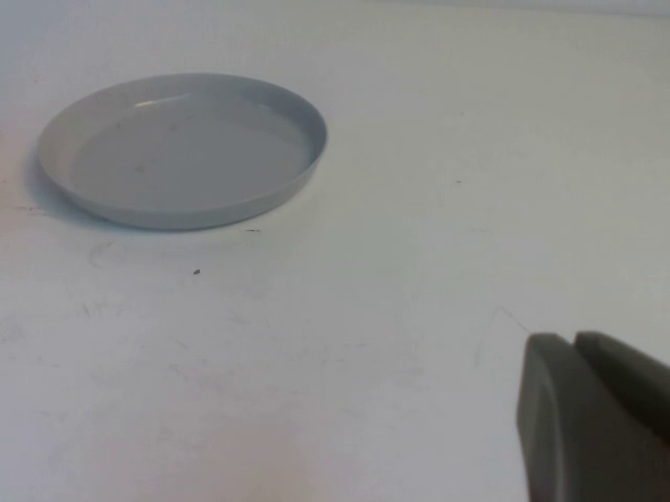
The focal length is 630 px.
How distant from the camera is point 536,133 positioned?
43.0cm

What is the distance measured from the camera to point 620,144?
42.1 centimetres

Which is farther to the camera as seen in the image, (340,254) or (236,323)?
(340,254)

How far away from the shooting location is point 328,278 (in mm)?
313

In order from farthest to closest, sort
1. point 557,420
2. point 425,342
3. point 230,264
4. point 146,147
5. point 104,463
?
point 146,147
point 230,264
point 425,342
point 104,463
point 557,420

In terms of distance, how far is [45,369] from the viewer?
0.264m

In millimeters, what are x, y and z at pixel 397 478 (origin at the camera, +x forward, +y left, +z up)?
(233, -26, -81)

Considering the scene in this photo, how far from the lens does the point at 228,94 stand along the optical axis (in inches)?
17.04

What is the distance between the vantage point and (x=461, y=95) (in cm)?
46.8

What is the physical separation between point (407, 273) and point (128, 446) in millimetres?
154

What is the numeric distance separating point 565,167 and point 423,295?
0.156 metres

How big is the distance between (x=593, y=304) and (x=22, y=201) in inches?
12.01

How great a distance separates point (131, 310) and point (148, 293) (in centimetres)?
1.3

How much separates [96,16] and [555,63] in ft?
1.296

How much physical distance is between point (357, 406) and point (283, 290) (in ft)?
0.246

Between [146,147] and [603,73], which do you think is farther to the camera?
[603,73]

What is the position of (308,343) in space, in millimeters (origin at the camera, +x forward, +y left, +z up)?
(280, 8, -38)

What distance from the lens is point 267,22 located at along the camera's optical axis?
56.4cm

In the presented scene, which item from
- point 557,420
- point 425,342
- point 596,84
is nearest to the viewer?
point 557,420

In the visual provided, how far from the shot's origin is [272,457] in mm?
237

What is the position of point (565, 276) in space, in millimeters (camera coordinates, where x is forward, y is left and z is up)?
(321, -122, -9)

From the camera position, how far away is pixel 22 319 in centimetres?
28.4
